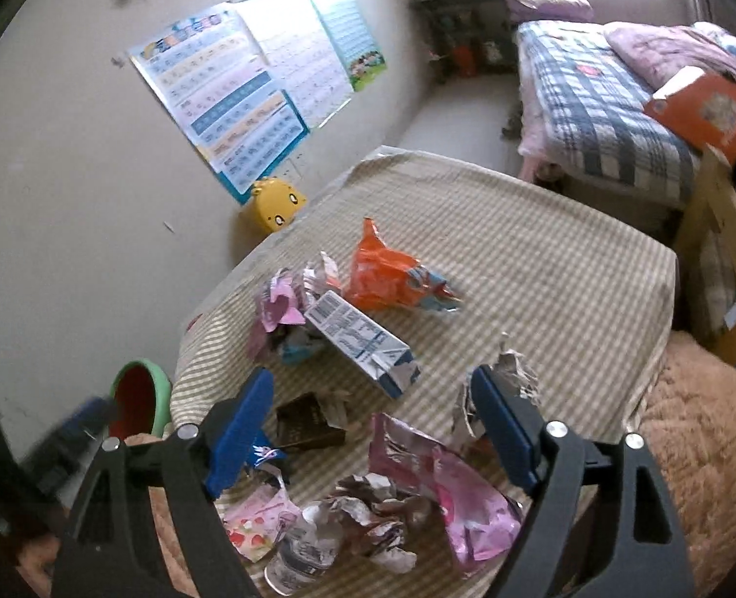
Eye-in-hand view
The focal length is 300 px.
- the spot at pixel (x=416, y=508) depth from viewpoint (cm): 18
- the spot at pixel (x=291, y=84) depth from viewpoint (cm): 79
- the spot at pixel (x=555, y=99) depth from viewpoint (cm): 36
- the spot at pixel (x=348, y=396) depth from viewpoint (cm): 28
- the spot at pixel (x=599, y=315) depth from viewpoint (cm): 22
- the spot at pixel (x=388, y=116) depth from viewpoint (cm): 131
